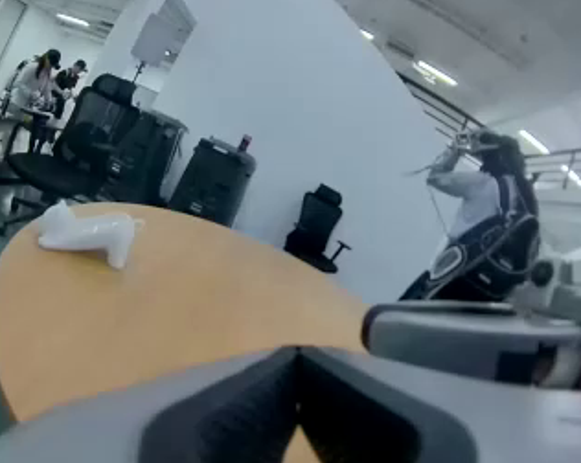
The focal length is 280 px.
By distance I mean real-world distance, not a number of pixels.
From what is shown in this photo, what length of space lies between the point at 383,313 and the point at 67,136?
80.90 inches

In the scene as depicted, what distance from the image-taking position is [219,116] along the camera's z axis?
252.1 centimetres

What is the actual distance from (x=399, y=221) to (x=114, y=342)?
277.9 centimetres

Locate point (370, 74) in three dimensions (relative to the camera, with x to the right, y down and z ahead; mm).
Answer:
(812, -1567, 2482)

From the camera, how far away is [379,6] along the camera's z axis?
3524 mm

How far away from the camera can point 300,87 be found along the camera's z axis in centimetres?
249.3

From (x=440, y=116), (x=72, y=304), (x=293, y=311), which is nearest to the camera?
(x=72, y=304)

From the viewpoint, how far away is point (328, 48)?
2.443 meters

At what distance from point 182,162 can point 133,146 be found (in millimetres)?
560

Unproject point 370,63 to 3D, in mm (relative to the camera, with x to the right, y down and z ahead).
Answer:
(819, -1689, 2465)

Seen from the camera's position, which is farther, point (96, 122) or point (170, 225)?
point (96, 122)

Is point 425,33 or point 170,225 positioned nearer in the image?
point 170,225

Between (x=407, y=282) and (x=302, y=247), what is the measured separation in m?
1.223

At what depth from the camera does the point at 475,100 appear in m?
4.037

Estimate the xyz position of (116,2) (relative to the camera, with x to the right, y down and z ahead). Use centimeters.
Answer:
(-227.0, -296.9, 256.8)

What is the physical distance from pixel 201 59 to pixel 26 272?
2915mm

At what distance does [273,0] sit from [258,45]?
581 mm

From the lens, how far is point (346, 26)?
2.411m

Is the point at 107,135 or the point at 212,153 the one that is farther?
the point at 212,153

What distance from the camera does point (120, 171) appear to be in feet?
6.810

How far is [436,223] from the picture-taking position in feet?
8.950

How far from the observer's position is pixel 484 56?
3.371 m

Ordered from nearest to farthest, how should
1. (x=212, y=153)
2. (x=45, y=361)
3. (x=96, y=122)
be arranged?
(x=45, y=361) → (x=96, y=122) → (x=212, y=153)
